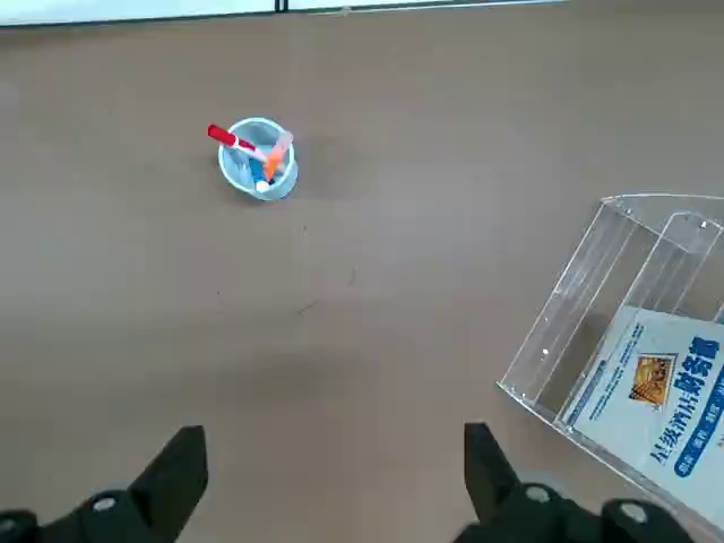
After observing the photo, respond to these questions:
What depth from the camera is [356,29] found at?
62.0 cm

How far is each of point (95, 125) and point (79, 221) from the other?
0.452 feet

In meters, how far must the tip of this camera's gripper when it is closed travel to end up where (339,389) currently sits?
0.493

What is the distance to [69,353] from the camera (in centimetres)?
62.1

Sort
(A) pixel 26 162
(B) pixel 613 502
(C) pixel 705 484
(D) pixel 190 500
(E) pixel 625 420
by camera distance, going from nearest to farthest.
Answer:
(B) pixel 613 502
(D) pixel 190 500
(C) pixel 705 484
(E) pixel 625 420
(A) pixel 26 162

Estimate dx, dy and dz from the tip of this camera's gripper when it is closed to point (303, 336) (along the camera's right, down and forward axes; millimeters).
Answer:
(-77, 36, 475)

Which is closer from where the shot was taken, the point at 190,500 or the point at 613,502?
the point at 613,502

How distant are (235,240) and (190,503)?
1.728ft

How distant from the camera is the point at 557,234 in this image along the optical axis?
636 mm

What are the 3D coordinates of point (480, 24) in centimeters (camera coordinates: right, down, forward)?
(16.7, -35.8, 62.4)

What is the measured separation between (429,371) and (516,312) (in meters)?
0.153

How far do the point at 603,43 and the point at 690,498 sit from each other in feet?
1.931

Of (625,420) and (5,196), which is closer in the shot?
(625,420)

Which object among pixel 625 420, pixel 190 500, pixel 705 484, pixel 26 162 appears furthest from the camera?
pixel 26 162

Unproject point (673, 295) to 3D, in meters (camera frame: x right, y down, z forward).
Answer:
(0.458, 0.033, 0.641)

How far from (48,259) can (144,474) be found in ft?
2.109

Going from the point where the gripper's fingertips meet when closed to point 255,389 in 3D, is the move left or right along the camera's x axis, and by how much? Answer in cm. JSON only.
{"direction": "left", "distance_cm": 14.8}

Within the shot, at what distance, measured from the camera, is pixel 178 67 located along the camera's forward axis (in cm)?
61.5

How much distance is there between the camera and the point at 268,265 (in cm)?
62.6

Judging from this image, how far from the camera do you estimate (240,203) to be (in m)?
0.622

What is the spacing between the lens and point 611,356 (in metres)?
0.538

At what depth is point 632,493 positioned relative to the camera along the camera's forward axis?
650 millimetres

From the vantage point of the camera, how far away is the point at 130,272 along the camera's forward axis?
0.621 m

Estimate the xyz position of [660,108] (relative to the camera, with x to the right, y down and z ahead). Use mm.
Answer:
(433, -242, 634)

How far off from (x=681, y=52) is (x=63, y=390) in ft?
3.336

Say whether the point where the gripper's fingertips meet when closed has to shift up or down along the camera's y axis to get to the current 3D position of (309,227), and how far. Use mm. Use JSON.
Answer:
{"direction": "up", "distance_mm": 120}

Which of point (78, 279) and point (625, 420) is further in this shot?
point (78, 279)
